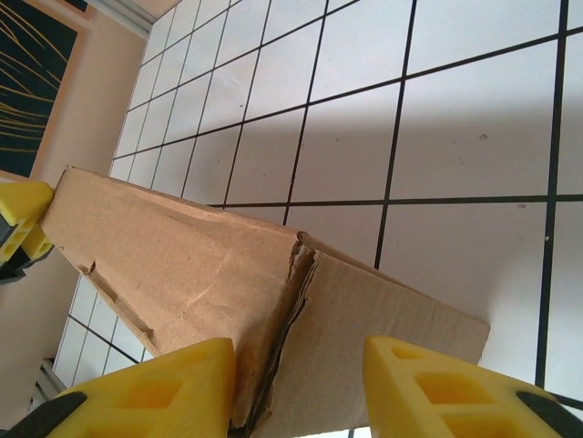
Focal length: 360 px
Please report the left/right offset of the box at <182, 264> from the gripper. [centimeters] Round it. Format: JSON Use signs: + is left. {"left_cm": 4}
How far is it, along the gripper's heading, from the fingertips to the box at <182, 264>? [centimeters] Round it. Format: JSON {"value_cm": 4}
